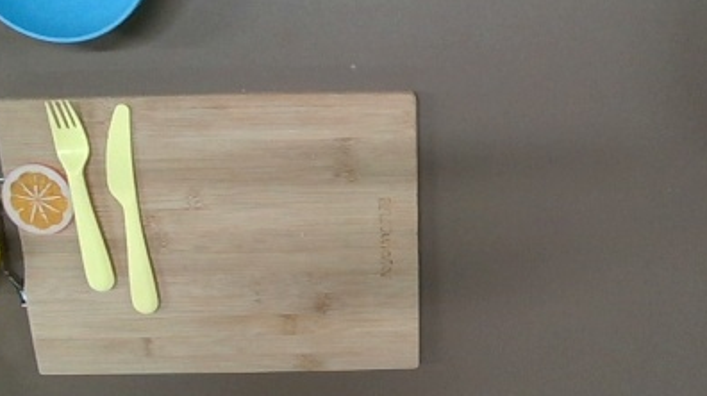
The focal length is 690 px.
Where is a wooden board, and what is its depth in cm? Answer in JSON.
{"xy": [282, 213], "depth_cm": 56.1}
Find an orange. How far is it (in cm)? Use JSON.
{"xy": [36, 191], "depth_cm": 54.6}
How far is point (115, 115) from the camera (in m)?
0.535
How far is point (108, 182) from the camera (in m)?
0.546
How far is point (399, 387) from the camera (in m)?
0.616
